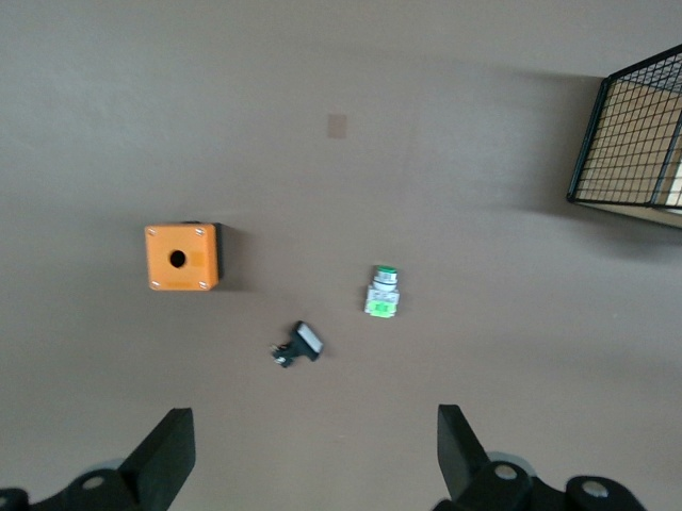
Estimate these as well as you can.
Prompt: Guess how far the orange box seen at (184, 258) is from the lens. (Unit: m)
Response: 0.498 m

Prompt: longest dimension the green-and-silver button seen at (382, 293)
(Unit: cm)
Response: 6.7 cm

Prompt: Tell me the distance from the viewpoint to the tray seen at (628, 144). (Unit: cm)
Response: 45.2 cm

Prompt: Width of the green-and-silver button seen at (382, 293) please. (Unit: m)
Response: 0.040 m

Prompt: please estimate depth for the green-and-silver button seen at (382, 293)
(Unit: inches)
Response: 21.1 in

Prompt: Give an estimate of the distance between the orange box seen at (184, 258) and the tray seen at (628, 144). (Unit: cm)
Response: 52.4 cm

